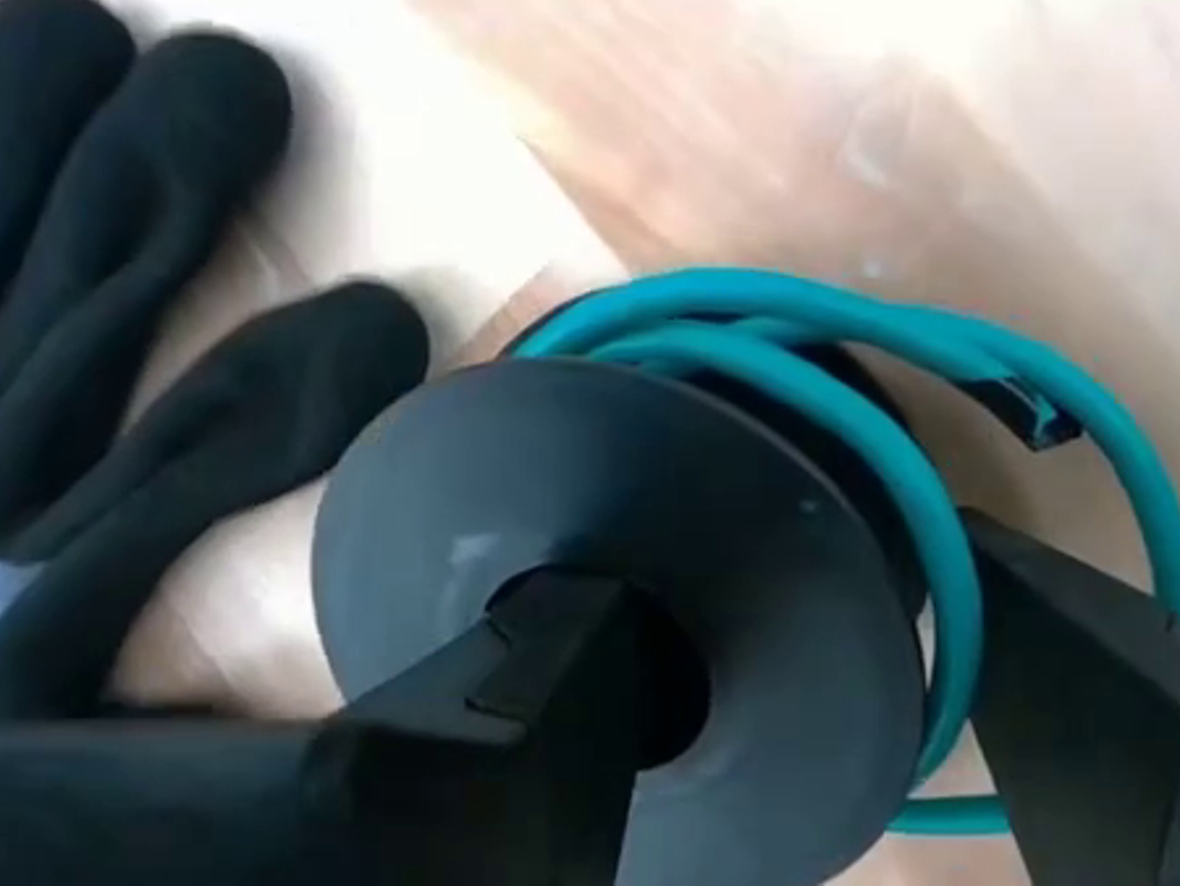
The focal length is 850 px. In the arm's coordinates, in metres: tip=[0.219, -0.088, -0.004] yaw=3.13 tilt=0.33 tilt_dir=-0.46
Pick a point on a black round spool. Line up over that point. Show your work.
Black round spool: pixel (625, 559)
Going straight down, the gripper lands at: (795, 550)
Gap right in the picture ≈ -0.010 m
Gap up in the picture ≈ 0.009 m
Picture right, in the arm's axes = (cos(yaw), sin(yaw)) = (cos(3.13), sin(3.13)) = (-1.000, 0.012)
Picture up, in the arm's axes = (-sin(yaw), cos(yaw)) = (-0.012, -1.000)
Move = gap right × picture right + gap up × picture up = -0.010 × (-1.000, 0.012) + 0.009 × (-0.012, -1.000) = (0.010, -0.009) m
Goal = tip + move = (0.219, -0.088) + (0.010, -0.009) = (0.229, -0.097) m
Length of the move = √(0.010² + (-0.009)²) = 0.013 m
Lined up already (within 0.02 m)? 0.013 < 0.02, so yes
